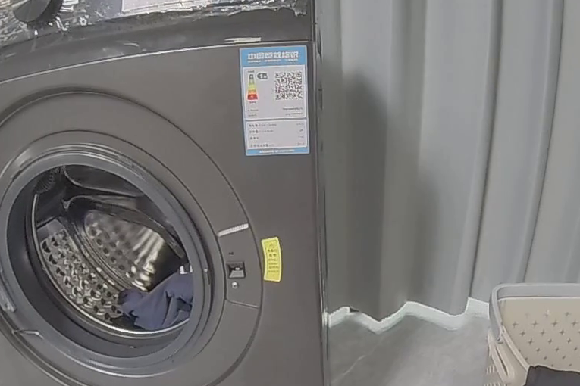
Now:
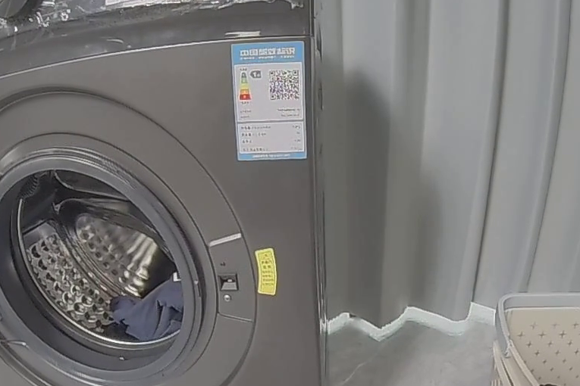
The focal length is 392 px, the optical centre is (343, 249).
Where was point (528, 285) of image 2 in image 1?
[524, 279]
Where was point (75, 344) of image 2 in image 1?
[87, 333]
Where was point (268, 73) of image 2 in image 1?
[273, 75]
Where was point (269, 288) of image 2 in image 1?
[274, 275]
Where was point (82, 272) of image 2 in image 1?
[90, 267]
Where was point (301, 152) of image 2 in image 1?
[304, 148]
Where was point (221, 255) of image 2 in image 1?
[230, 244]
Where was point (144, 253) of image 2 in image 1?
[150, 249]
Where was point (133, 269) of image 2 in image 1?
[139, 265]
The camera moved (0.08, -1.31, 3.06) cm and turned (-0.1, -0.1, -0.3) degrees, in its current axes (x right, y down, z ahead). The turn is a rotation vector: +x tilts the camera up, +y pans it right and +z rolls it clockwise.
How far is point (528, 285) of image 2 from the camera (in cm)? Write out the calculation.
In image 1: (524, 279)
Lens distortion: too large to triangulate
Depth by eye: about 118.9 cm
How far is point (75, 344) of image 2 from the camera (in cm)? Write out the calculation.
In image 1: (87, 333)
Lens distortion: too large to triangulate
Depth by eye: about 51.3 cm
